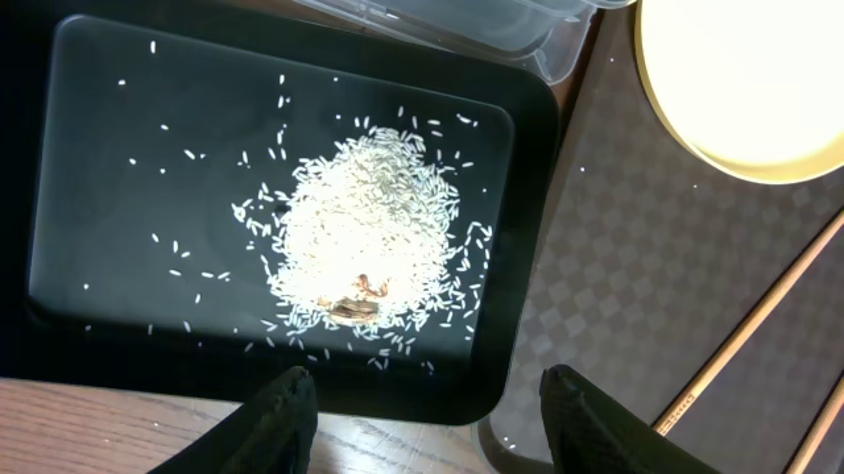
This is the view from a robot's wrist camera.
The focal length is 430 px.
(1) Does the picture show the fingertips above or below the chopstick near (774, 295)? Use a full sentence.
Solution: In the picture, the fingertips are below the chopstick near (774, 295).
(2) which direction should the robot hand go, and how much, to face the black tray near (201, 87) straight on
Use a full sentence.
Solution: Lining up the fingers on the black tray near (201, 87) means moving them 118 millimetres left and 45 millimetres up.
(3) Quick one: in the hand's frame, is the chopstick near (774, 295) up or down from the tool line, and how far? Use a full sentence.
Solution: In the gripper frame, the vertical correction needed to align with the chopstick near (774, 295) is 87 millimetres down.
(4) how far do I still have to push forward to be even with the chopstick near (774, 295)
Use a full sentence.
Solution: The axial distance from the jaws to the chopstick near (774, 295) is 167 millimetres.
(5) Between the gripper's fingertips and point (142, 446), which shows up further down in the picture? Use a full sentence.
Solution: In the picture, point (142, 446) appears further down.
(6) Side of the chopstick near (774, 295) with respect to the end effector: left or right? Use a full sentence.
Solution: To bring the tool in line with the chopstick near (774, 295), nudge it right.
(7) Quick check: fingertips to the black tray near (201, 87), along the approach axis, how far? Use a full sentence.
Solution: Only counting the approach direction, the black tray near (201, 87) is forward of the fingertip plane by 165 millimetres.
